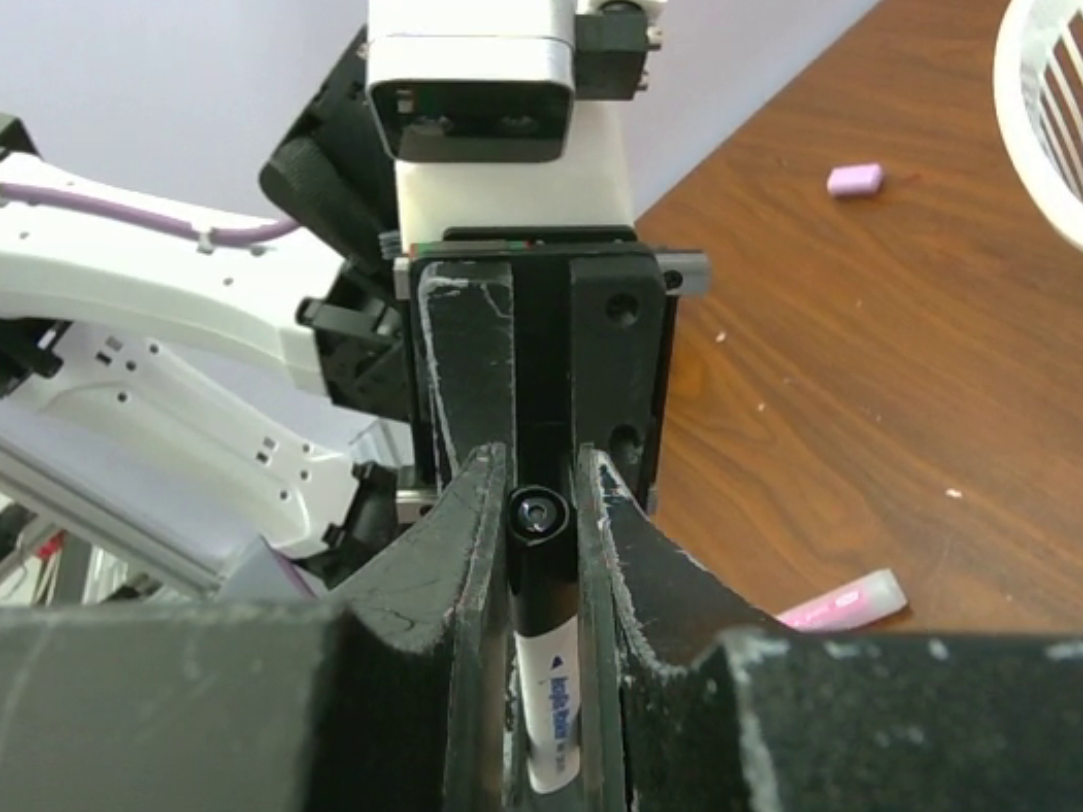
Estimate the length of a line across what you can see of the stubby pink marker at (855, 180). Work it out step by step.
True size ~ 4.1 cm
Opposite edges: (828, 180), (881, 180)
Size in pixels = 881 - 828 = 53 px
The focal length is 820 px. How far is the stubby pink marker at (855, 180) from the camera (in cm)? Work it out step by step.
Depth = focal length * true size / size in pixels = 820 * 4.1 / 53 = 63.4 cm
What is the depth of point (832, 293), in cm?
59.9
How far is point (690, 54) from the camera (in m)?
0.800
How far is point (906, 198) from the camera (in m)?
0.615
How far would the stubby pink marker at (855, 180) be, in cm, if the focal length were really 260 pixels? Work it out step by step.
Depth = focal length * true size / size in pixels = 260 * 4.1 / 53 = 20.1 cm
